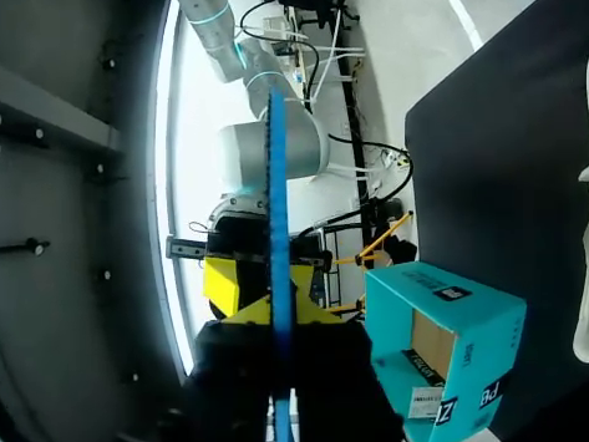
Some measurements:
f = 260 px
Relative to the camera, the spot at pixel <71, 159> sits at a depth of 217 centimetres.
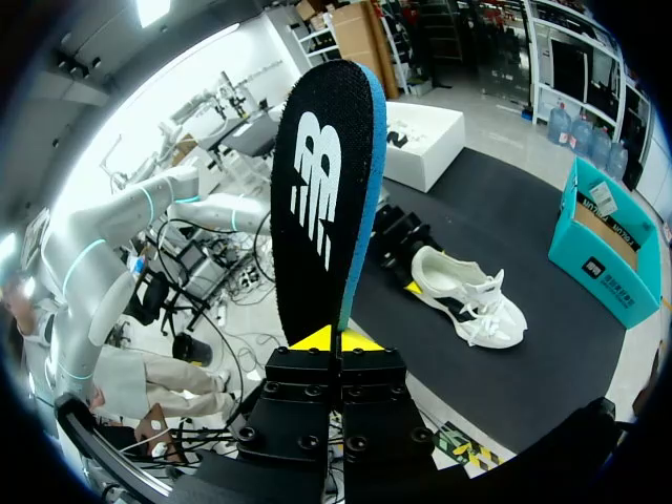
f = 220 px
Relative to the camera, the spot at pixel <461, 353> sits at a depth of 36 centimetres.
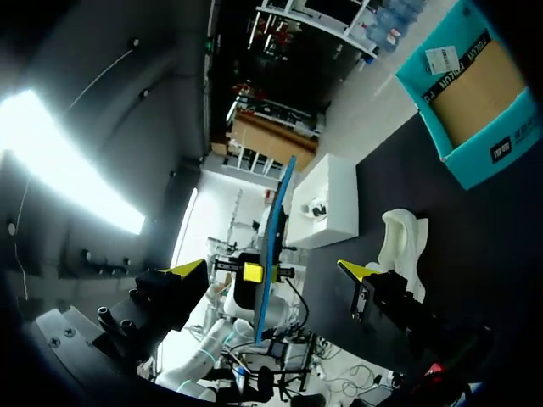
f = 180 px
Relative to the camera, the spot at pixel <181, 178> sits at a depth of 491 centimetres.
